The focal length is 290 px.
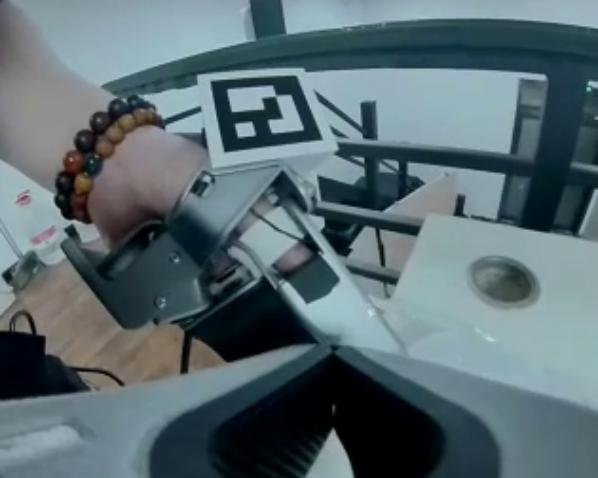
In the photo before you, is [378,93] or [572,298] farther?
[378,93]

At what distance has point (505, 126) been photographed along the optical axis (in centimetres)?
373.4

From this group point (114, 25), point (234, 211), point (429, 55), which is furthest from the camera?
point (114, 25)

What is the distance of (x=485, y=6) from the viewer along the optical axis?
305.1 centimetres

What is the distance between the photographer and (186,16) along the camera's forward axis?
248.6 centimetres

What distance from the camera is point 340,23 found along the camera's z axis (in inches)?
158.76

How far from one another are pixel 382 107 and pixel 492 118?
1902mm

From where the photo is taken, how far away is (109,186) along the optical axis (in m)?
0.14

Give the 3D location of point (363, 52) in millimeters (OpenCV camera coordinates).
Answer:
(98, -299, 393)

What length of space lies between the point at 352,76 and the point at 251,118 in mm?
5140

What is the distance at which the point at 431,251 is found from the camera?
27.1 centimetres

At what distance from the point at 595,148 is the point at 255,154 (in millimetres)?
6424

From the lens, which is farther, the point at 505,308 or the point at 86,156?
the point at 505,308

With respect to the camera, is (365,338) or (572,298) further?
(572,298)

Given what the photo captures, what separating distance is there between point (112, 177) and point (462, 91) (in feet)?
16.66

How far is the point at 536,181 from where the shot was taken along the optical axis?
1.235 feet

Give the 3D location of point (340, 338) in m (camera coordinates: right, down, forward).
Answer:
(0.020, 0.050, 0.142)

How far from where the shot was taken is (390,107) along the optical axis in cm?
446.8

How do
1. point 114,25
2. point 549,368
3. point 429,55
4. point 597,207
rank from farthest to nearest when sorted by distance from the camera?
point 597,207 → point 114,25 → point 429,55 → point 549,368

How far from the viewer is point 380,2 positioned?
12.642ft

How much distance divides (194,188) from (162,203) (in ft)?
0.08

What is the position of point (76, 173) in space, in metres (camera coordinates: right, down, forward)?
(-0.121, -0.032, 0.135)

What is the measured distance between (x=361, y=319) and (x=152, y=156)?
136 millimetres
